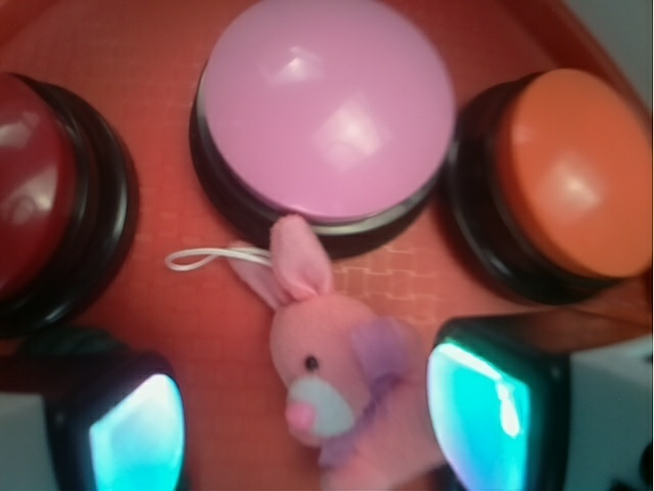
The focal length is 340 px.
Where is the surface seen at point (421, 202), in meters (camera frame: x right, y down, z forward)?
(0.033, -0.014, 0.100)

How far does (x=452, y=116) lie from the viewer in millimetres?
93

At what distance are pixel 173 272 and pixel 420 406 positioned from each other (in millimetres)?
85

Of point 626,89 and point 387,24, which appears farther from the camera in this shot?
point 626,89

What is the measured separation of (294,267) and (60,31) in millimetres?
130

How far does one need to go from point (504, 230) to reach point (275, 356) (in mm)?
77

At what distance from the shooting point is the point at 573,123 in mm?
96

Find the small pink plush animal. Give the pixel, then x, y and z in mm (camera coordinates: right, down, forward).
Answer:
[333,383], at (6, 32, 82)

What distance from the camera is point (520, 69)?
0.14 metres

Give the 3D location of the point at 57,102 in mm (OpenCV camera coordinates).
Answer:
(-72, -42, 90)

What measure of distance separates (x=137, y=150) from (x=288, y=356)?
87 millimetres

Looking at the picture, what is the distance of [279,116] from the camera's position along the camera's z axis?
85 mm

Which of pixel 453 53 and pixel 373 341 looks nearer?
pixel 373 341

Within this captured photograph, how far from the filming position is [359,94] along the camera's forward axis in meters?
0.09

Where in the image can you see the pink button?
(324, 107)

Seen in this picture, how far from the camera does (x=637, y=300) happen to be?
0.13 m

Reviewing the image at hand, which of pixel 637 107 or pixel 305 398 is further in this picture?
pixel 637 107

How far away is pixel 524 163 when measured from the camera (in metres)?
0.09

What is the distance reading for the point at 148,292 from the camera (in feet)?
0.36
